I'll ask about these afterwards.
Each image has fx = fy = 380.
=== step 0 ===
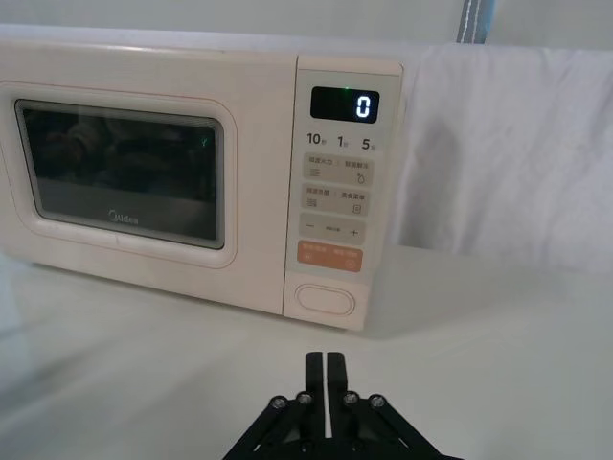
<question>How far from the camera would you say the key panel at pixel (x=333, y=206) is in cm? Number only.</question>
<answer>32.1</answer>
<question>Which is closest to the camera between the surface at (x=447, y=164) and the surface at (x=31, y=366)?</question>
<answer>surface at (x=31, y=366)</answer>
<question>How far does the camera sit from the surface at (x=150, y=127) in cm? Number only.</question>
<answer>33.9</answer>
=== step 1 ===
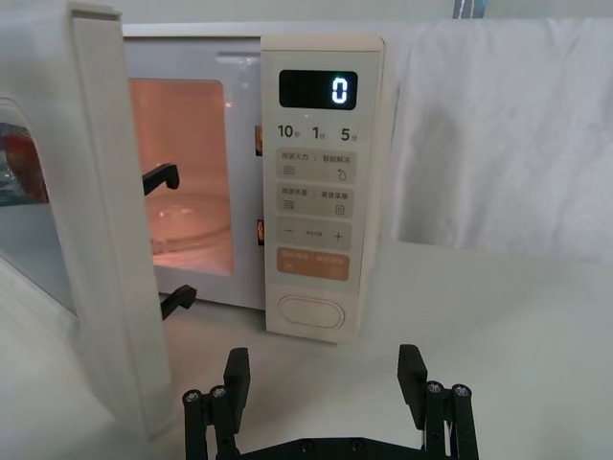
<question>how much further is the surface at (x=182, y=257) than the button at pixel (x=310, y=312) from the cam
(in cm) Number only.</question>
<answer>7.7</answer>
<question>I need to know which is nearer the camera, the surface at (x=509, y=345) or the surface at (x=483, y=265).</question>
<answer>surface at (x=509, y=345)</answer>
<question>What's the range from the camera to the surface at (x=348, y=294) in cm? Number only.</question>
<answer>30.4</answer>
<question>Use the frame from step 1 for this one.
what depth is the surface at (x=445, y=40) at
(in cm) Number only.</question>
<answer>52.1</answer>
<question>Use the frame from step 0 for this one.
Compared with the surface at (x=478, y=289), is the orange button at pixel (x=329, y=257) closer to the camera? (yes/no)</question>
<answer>yes</answer>
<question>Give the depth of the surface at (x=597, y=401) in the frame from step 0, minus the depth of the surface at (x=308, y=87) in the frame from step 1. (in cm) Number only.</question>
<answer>7.6</answer>
